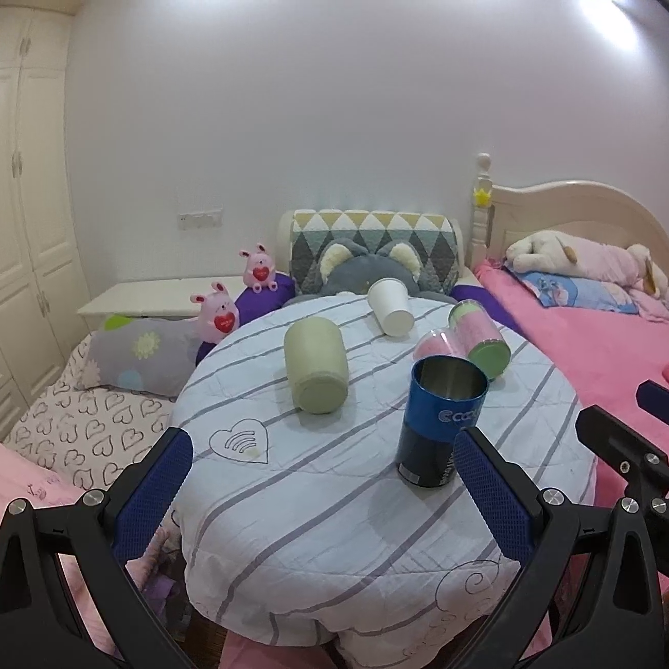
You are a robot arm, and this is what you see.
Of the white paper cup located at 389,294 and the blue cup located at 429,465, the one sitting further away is the white paper cup.
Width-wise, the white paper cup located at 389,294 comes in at 6 cm.
